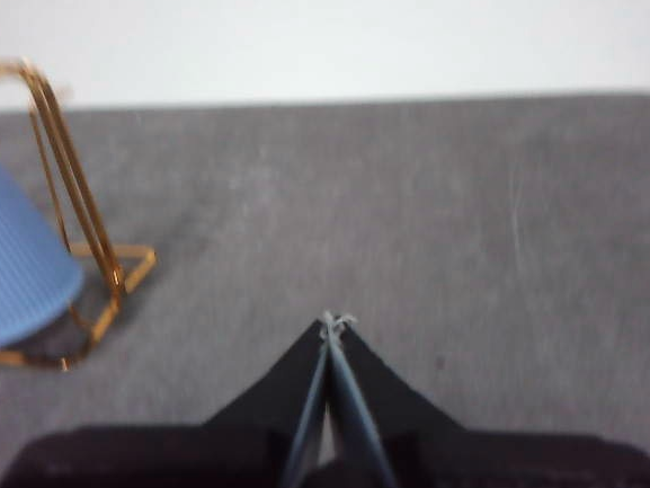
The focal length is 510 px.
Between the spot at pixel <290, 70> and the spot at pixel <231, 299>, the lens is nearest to the spot at pixel <231, 299>.
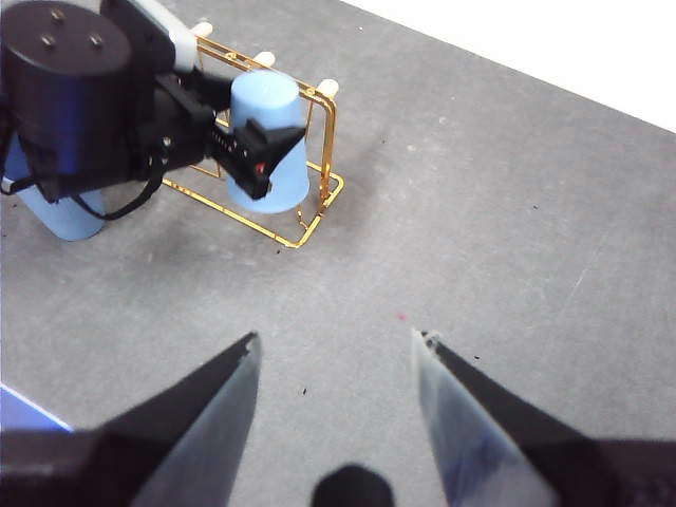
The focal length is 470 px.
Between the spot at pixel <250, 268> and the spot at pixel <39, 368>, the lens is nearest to the spot at pixel <39, 368>.
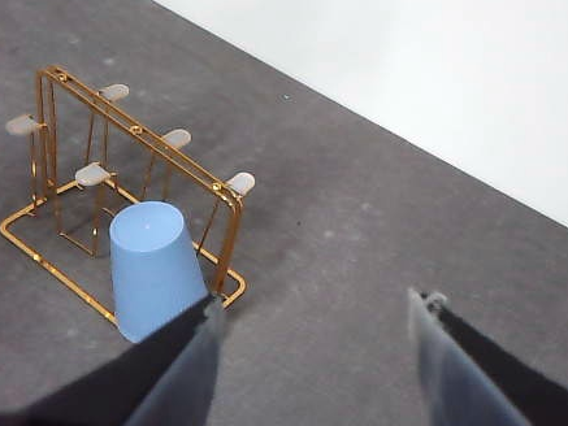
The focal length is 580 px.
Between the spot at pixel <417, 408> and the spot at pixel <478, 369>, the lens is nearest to the spot at pixel <478, 369>.
